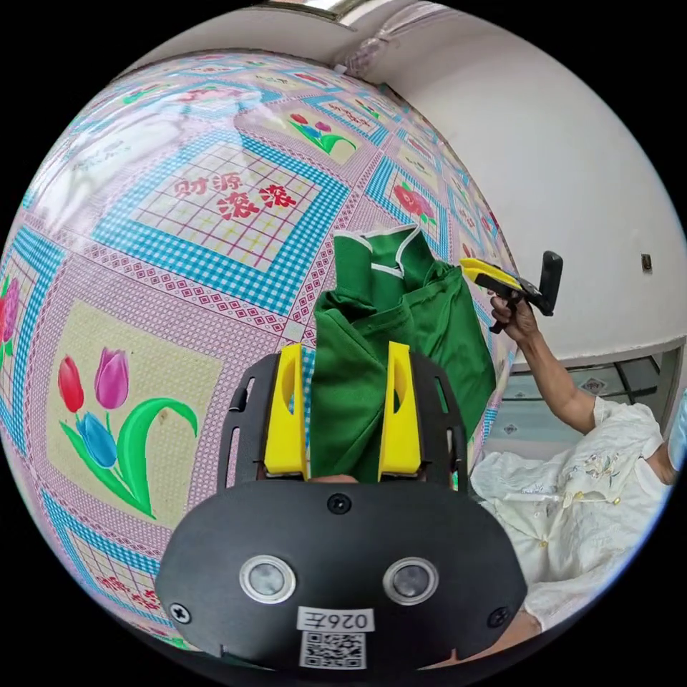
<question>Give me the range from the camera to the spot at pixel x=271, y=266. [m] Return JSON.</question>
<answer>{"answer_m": 0.169}</answer>
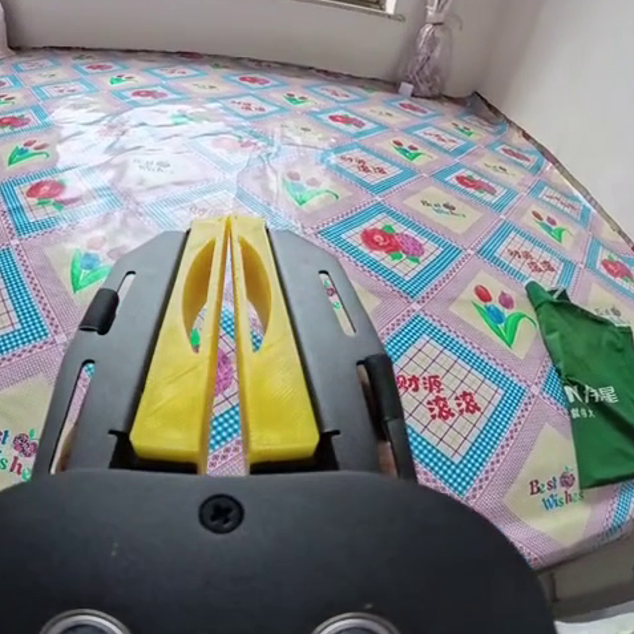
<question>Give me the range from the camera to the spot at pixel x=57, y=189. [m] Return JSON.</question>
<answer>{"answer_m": 0.676}</answer>
